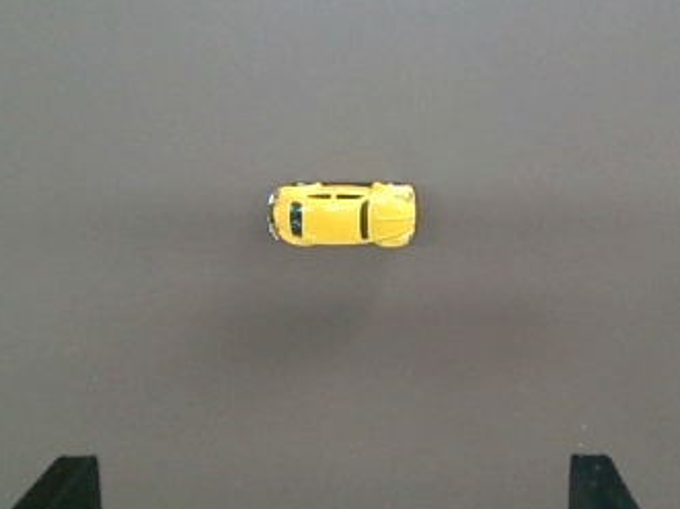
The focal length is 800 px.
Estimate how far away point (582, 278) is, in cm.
62.2
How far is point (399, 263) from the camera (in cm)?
61.9
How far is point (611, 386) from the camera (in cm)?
63.8
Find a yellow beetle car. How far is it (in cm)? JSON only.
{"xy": [344, 216], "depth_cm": 57.5}
